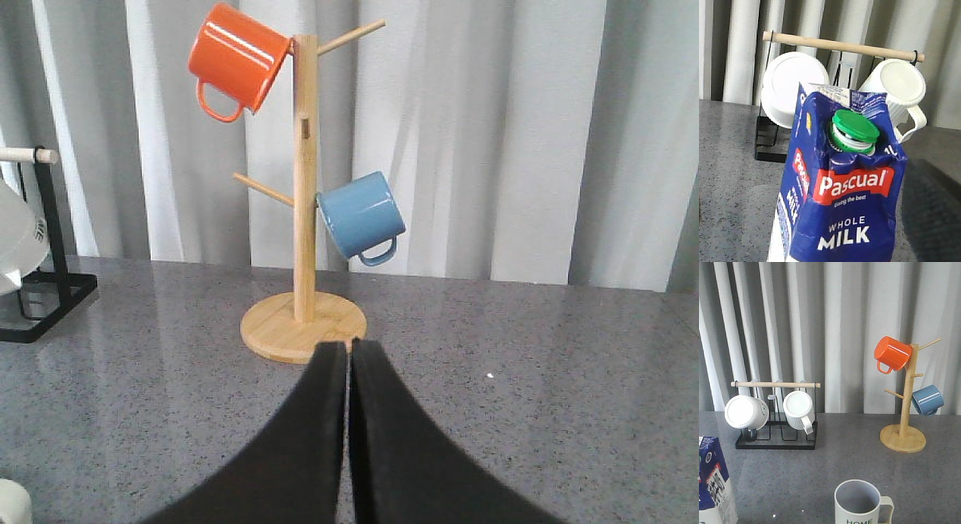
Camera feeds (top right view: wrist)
Operator: Quick one: the spot at (901, 11) or the spot at (878, 162), which is farther out from the camera?
Options: the spot at (878, 162) | the spot at (901, 11)
Robot: the spot at (901, 11)
Operator: Compute the depth of the spot at (941, 26) in camera coordinates.
Options: 0.733m | 0.340m | 0.073m | 0.158m
Robot: 0.733m
Operator: What's the distance from my viewpoint to the spot at (895, 8)?
Options: 1.158m | 0.420m | 0.697m
Robot: 0.697m
Operator: In the actual world, the spot at (901, 11) is how far from the spot at (940, 93)?
Options: 0.350m | 0.196m
Robot: 0.196m
Operator: Let me know the depth of the spot at (940, 93).
Options: 0.783m | 0.383m | 1.603m | 3.282m
Robot: 0.783m
